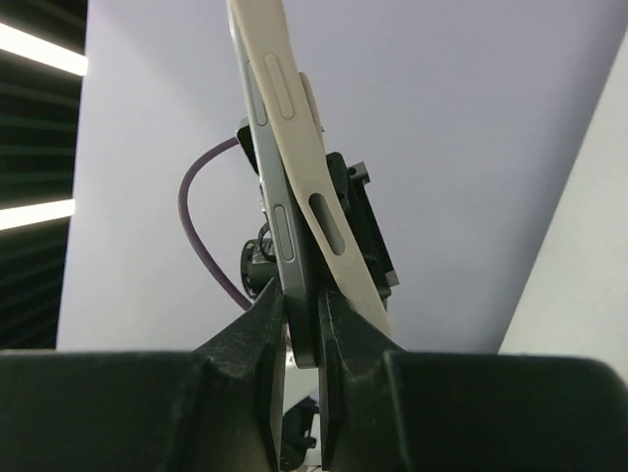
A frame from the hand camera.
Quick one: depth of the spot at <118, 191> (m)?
0.779 meters
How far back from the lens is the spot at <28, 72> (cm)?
197.4 centimeters
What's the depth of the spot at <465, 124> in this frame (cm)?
71.3 centimeters
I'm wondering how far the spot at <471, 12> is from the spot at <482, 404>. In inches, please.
31.5 inches
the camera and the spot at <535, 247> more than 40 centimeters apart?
yes
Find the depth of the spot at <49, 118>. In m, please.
2.165 meters
